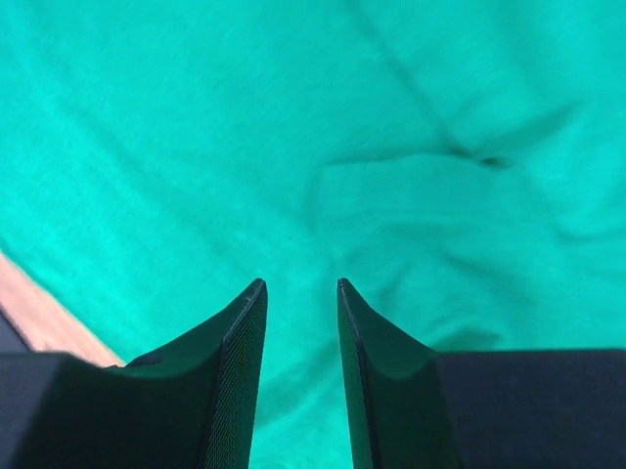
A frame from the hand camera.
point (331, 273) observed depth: 21.6 cm.
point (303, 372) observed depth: 24.5 cm.
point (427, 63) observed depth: 16.8 cm.
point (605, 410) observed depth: 3.1 cm.
